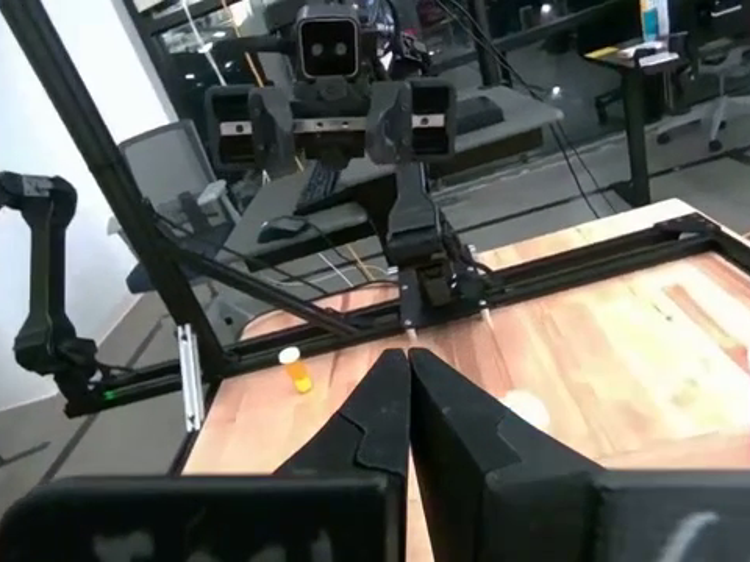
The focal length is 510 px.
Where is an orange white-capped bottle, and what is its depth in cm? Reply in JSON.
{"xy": [289, 359], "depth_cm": 66.9}
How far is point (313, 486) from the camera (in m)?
0.035
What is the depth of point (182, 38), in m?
3.435
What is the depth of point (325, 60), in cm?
35.5
